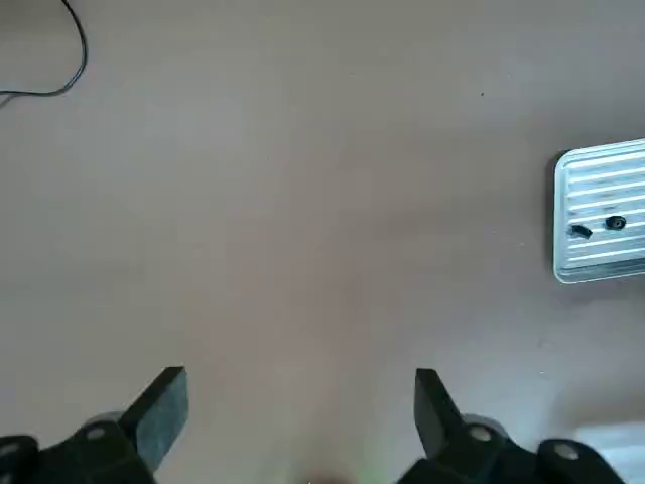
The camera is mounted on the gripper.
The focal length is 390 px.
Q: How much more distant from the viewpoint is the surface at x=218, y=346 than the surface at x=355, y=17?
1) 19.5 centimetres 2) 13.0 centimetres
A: 2)
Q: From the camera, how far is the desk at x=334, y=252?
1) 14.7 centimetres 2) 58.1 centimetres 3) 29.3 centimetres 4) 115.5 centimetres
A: 2)
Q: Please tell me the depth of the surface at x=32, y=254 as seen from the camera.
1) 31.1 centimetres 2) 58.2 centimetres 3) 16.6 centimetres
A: 2)
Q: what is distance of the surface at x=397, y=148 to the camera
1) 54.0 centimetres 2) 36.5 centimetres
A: 1)
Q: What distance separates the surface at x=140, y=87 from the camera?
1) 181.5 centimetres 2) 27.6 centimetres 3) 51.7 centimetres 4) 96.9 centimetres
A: 3)
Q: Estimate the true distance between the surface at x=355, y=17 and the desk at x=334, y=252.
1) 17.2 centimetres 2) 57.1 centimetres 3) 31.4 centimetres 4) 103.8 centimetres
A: 3)
